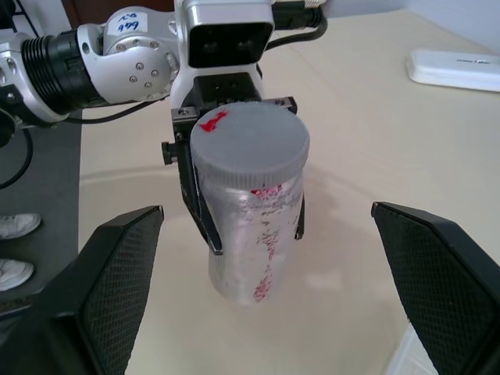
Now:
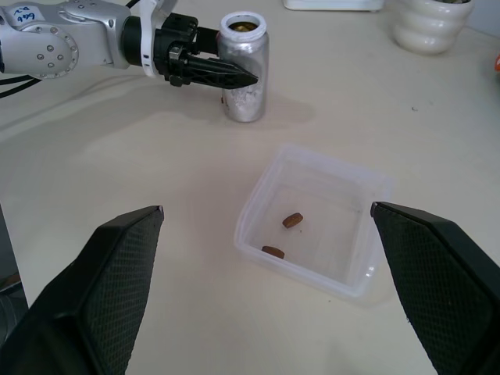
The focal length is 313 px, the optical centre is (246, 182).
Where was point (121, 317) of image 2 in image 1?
on the gripper
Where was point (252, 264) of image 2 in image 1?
out of view
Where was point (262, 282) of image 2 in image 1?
out of view
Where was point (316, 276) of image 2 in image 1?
out of view
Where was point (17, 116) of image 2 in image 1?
[120, 179]
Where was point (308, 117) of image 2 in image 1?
hidden
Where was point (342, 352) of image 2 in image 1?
out of view
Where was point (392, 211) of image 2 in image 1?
on the gripper
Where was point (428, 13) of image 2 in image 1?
out of view
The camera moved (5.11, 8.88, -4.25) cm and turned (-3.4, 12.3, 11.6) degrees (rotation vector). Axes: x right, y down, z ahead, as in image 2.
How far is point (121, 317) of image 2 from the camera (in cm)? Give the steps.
Same point in image 1: it moves with the camera, so can't triangulate
Depth: about 6.9 cm
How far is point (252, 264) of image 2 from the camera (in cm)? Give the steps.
Same point in image 1: out of view, so can't triangulate
Depth: about 25.1 cm
